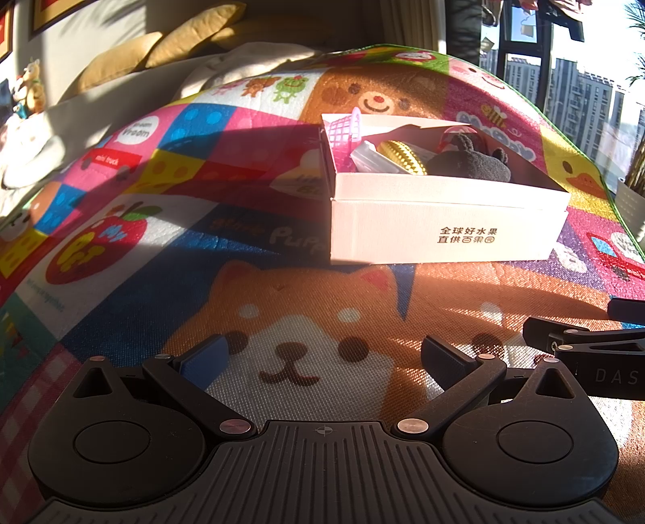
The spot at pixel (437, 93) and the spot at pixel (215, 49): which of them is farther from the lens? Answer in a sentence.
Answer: I'd go with the spot at pixel (215, 49).
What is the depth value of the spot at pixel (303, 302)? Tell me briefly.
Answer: Depth: 18.3 centimeters.
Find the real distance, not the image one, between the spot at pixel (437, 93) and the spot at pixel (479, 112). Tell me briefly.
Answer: Approximately 7.2 centimeters.
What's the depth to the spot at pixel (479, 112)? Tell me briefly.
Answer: 38.5 centimeters from the camera.
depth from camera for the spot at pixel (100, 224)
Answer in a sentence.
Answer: It's roughly 26.4 centimeters from the lens.
